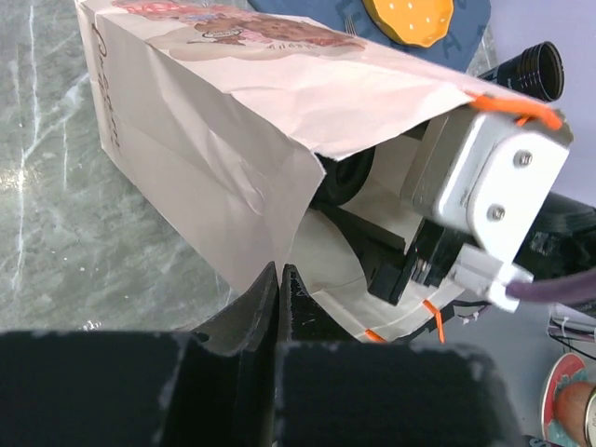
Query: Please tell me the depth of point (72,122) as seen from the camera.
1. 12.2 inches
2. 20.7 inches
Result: 1
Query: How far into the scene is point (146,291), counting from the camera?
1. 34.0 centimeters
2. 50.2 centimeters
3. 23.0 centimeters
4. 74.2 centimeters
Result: 1
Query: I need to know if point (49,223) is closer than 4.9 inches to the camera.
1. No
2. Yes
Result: 1
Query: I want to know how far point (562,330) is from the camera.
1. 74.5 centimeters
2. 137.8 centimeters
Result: 1
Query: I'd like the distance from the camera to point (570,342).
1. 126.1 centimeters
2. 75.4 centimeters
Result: 2
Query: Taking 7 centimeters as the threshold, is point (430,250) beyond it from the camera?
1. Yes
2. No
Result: 1
